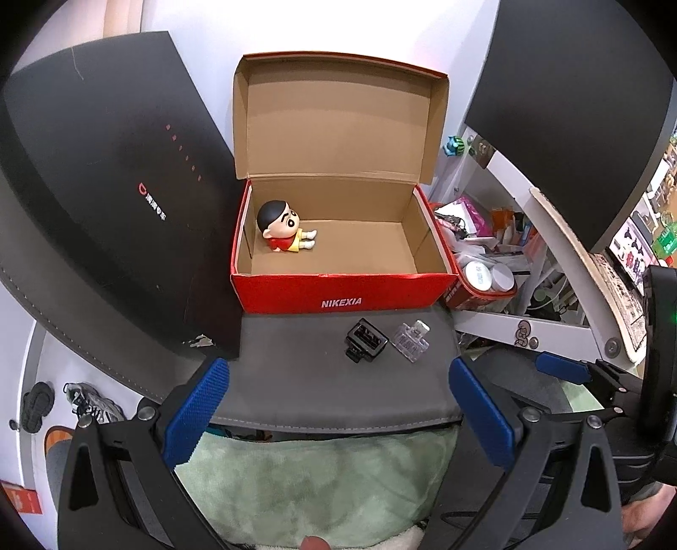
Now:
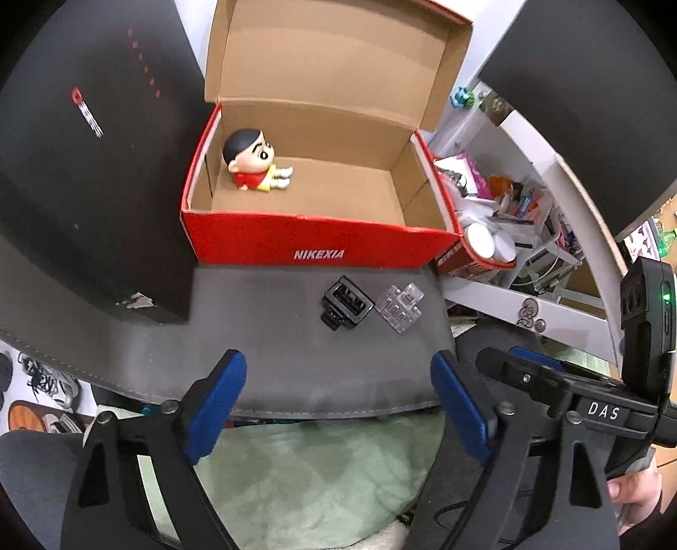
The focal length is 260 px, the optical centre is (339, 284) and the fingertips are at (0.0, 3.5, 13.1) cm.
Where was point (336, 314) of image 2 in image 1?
[357, 349]
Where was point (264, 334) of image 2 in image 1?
[300, 368]
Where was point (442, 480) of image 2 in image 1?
[453, 487]
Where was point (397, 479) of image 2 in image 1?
[413, 486]
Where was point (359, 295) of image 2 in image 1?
[376, 333]
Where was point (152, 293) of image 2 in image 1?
[211, 335]
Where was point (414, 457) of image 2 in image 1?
[428, 468]
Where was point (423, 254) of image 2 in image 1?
[429, 294]
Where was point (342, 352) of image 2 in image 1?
[363, 379]
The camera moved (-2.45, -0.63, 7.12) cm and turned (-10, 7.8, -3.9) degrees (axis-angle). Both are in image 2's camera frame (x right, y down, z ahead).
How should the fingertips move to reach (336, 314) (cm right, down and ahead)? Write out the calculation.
In image 1: (357, 349)
Lens distortion: small
Without the rotation = (357, 349) rotated by (10, -7.8, 3.9) degrees = (319, 302)
Parallax in x = 319 - 336 = -17 px
Pixels from centre = 319 - 339 = -20 px
Depth = (focal length * move right - pixels from centre * move ahead) / parallax = (260 * (-2.45) - (-20) * 7.12) / (-17) = (-637 - (-142.4)) / (-17) = -494.6 / (-17) = 29.1 cm
Right of the camera = (x - centre x) * depth / focal length = (336 - 339) * 29.1 / 260 = -0.3 cm
Down from the camera = (y - centre y) * depth / focal length = (314 - 284) * 29.1 / 260 = 3.4 cm
Offset = (right, down, depth) - fingertips = (-0.3, 3.4, 29.1) - (0.0, 3.5, 13.1) = (-0.3, -0.1, 16.0) cm
Between the fingers? no
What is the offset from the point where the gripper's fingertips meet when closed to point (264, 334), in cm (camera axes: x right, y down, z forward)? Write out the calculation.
In image 1: (300, 368)
Lens distortion: too large to triangulate
Depth: about 27.4 cm
Right of the camera: about -8.3 cm
Down from the camera: about 5.5 cm
Offset = (right, down, depth) - fingertips = (-8.3, 5.5, 27.4) - (0.0, 3.5, 13.1) = (-8.3, 2.0, 14.3) cm
Between the fingers? no
